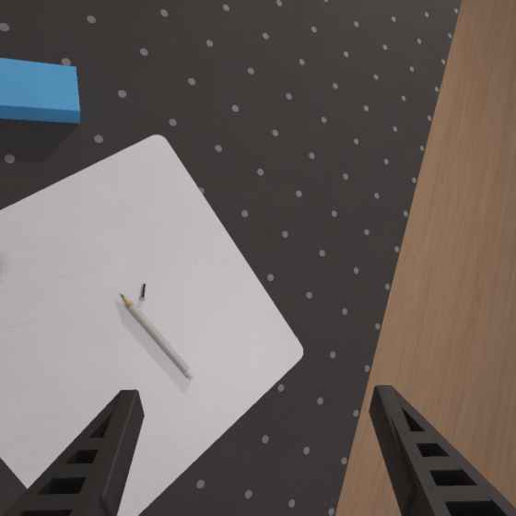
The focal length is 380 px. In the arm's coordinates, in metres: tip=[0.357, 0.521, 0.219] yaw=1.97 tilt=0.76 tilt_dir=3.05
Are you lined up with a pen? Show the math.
Pen: pixel (158, 338)
Where the gripper would land if it went straight down: (137, 334)
Error right in the image ~ 0.021 m
Error up in the image ~ -0.005 m
Image right, in the arm's axes = (cos(yaw), sin(yaw)) = (cos(1.97), sin(1.97)) = (-0.389, 0.921)
Image up, in the arm's axes = (-sin(yaw), cos(yaw)) = (-0.921, -0.389)
Move = error right * image right + error up * image up = 0.021 * (-0.389, 0.921) + (-0.005) * (-0.921, -0.389) = (-0.004, 0.021) m
Target = tip + move = (0.357, 0.521) + (-0.004, 0.021) = (0.353, 0.542) m
Distance to move = sqrt((-0.004)**2 + 0.021**2) = 0.021 m
Lined up (within 0.02 m)? 0.021 >= 0.02, so no
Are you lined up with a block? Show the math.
Block: pixel (39, 91)
Where the gripper would land if it went straight down: (137, 334)
Error right in the image ~ -0.097 m
Error up in the image ~ 0.228 m
Image right, in the arm's axes = (cos(yaw), sin(yaw)) = (cos(1.97), sin(1.97)) = (-0.389, 0.921)
Image up, in the arm's axes = (-sin(yaw), cos(yaw)) = (-0.921, -0.389)
Move = error right * image right + error up * image up = -0.097 * (-0.389, 0.921) + 0.228 * (-0.921, -0.389) = (-0.172, -0.178) m
Target = tip + move = (0.357, 0.521) + (-0.172, -0.178) = (0.185, 0.343) m
Distance to move = sqrt((-0.172)**2 + (-0.178)**2) = 0.248 m
Lined up (within 0.02 m)? 0.248 >= 0.02, so no
